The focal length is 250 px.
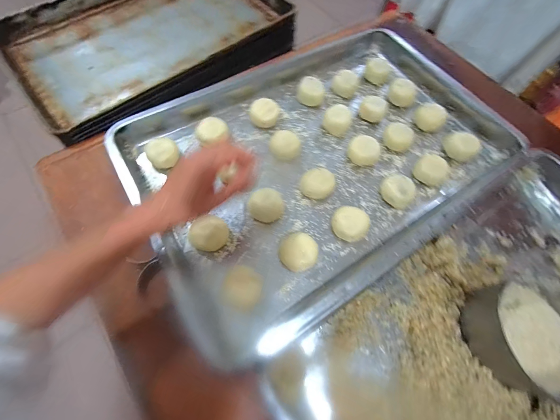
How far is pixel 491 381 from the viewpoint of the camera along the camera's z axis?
311 millimetres

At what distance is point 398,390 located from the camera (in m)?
0.31

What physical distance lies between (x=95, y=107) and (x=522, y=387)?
83.2 cm

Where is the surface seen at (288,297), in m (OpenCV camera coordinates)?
(0.012, 0.117, 0.330)

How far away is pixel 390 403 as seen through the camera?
306 millimetres

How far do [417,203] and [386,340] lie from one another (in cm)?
21.6

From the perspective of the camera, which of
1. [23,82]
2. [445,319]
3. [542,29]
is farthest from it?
[542,29]

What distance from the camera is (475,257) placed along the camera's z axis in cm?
38.9

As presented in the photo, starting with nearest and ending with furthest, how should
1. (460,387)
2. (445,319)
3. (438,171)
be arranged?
1. (460,387)
2. (445,319)
3. (438,171)

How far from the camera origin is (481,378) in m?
0.31

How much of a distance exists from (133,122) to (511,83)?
1.89 m

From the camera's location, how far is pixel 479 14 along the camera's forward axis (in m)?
1.36

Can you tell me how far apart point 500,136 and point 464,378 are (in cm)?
40.1

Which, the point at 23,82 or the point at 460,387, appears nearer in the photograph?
the point at 460,387

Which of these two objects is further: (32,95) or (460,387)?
(32,95)

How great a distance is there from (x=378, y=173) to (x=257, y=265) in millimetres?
259

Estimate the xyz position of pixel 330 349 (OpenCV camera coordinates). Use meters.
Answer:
(0.069, 0.190, 0.338)

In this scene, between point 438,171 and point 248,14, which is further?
point 248,14

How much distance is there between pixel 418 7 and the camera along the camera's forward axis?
1481 millimetres

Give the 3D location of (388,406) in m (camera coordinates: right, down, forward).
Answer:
(0.134, 0.241, 0.305)

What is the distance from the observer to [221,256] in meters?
0.35

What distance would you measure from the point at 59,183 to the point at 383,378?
593mm

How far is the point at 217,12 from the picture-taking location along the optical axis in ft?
2.14
